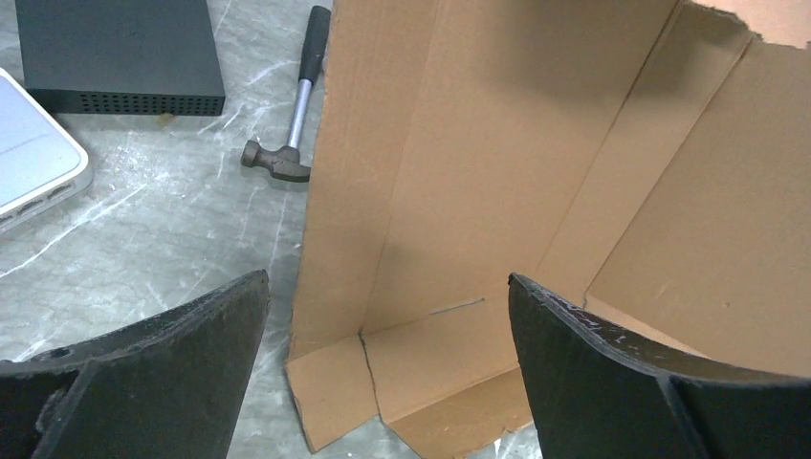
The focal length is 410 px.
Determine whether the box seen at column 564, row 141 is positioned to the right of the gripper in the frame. yes
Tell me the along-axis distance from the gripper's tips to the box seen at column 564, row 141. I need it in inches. 6.0 inches
